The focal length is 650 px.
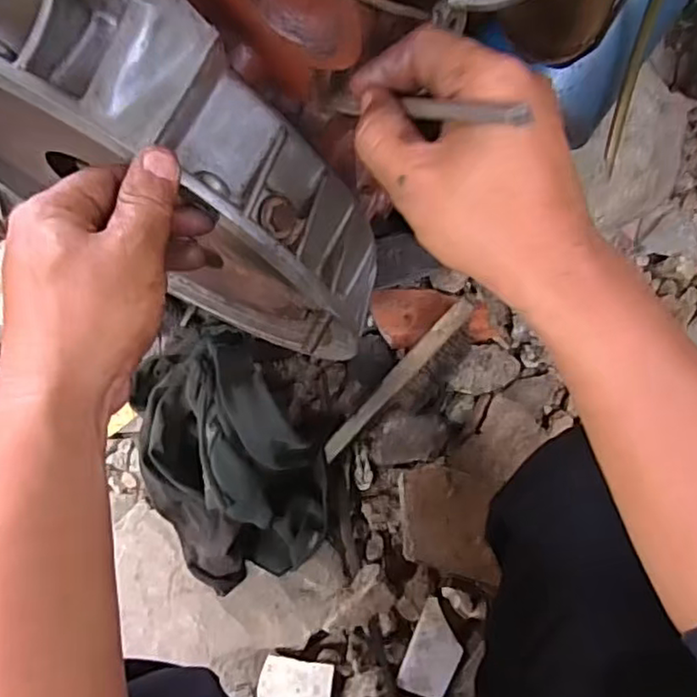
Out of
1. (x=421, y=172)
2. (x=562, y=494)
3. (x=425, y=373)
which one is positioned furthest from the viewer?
(x=425, y=373)

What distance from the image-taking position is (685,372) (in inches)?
9.35

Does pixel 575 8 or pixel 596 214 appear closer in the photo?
pixel 575 8

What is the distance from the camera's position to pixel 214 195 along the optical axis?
32.2 centimetres

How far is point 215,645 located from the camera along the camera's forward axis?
0.65 metres

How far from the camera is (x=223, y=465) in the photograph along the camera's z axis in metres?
0.58

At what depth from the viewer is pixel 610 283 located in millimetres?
243

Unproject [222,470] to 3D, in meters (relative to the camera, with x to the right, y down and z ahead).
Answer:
(-0.109, 0.111, 0.583)

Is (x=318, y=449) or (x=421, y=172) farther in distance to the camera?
(x=318, y=449)

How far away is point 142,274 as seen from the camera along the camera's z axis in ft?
0.91

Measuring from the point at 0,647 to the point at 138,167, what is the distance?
198mm

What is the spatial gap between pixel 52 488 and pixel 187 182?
150 mm

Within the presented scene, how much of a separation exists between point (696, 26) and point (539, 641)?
0.68 metres

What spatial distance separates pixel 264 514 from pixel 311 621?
0.14 m

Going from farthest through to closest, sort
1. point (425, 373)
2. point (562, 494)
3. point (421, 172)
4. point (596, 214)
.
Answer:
point (425, 373), point (596, 214), point (562, 494), point (421, 172)

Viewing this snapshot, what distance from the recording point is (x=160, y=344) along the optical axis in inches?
28.48

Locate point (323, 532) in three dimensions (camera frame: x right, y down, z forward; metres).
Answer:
(-0.023, 0.190, 0.652)

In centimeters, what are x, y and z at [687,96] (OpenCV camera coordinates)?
(37.5, -27.4, 70.4)

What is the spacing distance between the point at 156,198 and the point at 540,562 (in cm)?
28.8

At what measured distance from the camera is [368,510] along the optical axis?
66.9 cm

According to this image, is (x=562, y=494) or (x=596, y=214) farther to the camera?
(x=596, y=214)

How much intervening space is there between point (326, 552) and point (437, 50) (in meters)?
0.53

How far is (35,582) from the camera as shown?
0.23 metres
